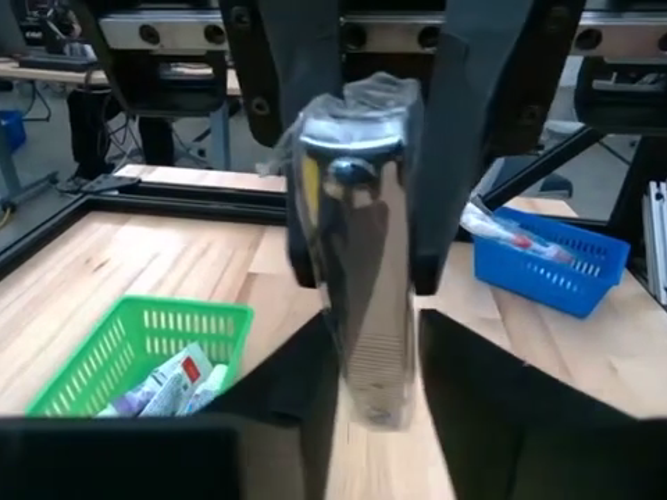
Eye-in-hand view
Q1. Is it pixel (341, 84) or pixel (39, 245) that's closer to the camera?
A1. pixel (341, 84)

Q2. Can you measure pixel (39, 245) to pixel (341, 84)?
A2. 22.0 in

Q3. Find the depth of pixel (110, 135).
A3. 104.4 in

Q4. Between pixel (366, 138) and pixel (659, 449), which is further from where the shot was taken?
A4. pixel (366, 138)

Q5. Calculate the distance from pixel (166, 109) to pixel (366, 138).
A5. 4.3 in

